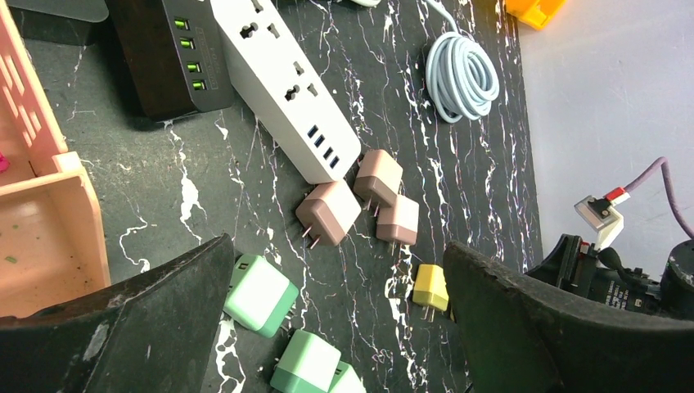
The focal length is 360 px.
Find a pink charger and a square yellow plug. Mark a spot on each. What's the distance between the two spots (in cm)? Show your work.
Pink charger: pixel (328, 209), depth ≈ 28.3 cm
Square yellow plug: pixel (430, 296), depth ≈ 39.2 cm
Difference across the image ≈ 14.8 cm
Depth difference = 39.2 − 28.3 = 10.9 cm
Distance = √(difference across the image² + depth difference²) = √(14.8² + 10.9²) = 18.4 cm
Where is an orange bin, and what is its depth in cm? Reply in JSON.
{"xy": [54, 265], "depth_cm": 18.0}
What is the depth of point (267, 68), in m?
0.24
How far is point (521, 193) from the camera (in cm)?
68.5
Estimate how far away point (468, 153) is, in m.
0.53
